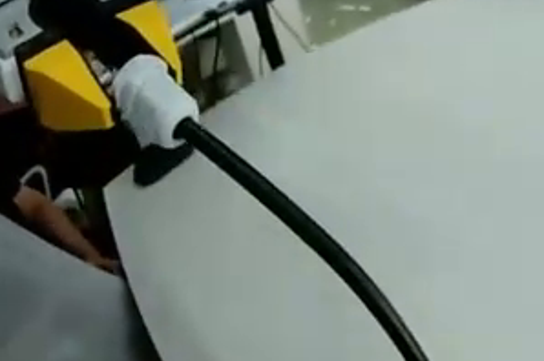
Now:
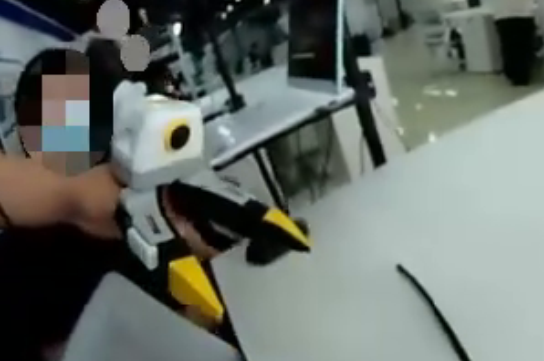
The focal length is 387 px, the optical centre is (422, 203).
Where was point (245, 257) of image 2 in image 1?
[133, 179]
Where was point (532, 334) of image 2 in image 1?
[434, 234]
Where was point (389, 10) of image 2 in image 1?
out of view
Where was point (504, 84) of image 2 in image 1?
out of view
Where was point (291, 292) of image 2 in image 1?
[177, 208]
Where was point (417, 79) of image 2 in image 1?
out of view
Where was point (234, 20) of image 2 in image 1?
out of view
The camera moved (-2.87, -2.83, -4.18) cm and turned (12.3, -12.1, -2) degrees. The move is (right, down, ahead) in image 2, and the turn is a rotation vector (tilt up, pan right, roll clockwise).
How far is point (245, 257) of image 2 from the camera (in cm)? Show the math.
In image 1: (133, 179)
Lens distortion: too large to triangulate
Depth ≈ 51.7 cm
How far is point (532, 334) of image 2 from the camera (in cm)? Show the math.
In image 1: (434, 234)
Lens distortion: too large to triangulate
Depth ≈ 32.0 cm
